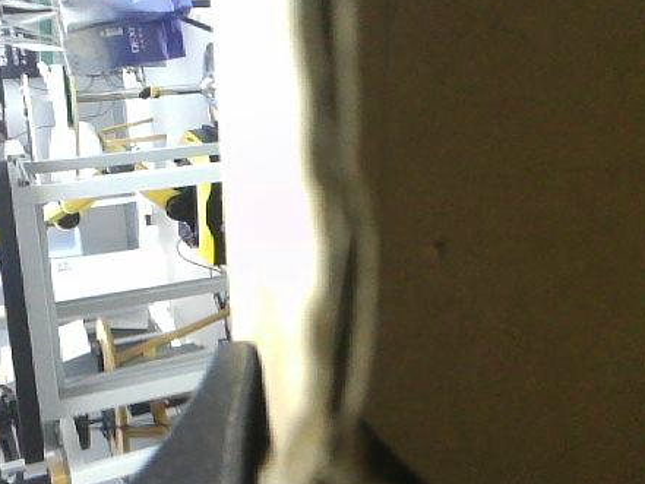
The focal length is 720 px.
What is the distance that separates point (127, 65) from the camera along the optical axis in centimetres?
240.7

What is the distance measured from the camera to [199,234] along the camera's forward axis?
383.7 cm

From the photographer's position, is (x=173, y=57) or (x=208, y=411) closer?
(x=208, y=411)

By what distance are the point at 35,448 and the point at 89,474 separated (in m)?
0.18

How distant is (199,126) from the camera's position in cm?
454.2

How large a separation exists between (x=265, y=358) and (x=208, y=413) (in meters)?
0.02

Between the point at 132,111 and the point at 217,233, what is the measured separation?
7.449 ft

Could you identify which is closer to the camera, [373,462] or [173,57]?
[373,462]

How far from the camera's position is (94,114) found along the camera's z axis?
17.863 feet

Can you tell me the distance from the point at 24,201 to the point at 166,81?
2869 mm

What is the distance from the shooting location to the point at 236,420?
91mm

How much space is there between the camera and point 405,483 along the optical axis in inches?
3.06

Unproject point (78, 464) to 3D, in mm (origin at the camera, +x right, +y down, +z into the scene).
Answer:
(-709, 646, 2096)

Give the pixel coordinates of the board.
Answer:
[531, 183]

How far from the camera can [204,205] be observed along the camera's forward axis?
12.251ft

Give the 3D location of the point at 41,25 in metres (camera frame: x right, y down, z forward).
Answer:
(-0.914, -0.707, 2.270)

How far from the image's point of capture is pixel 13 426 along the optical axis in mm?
2309
